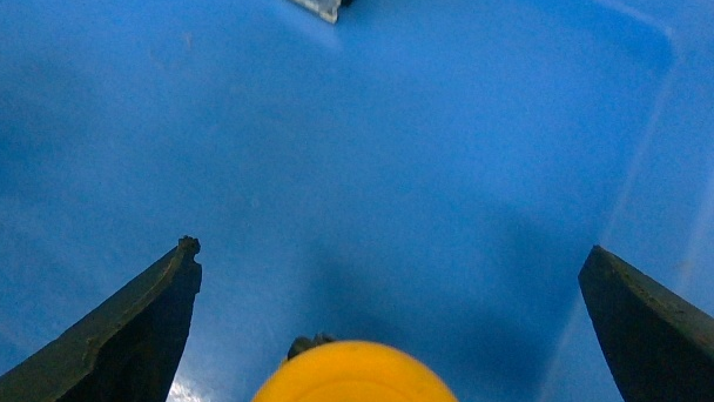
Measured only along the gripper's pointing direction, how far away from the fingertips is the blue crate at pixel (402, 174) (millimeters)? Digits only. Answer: 61
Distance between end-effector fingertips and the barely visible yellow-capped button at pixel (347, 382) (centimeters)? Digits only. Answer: 3.3
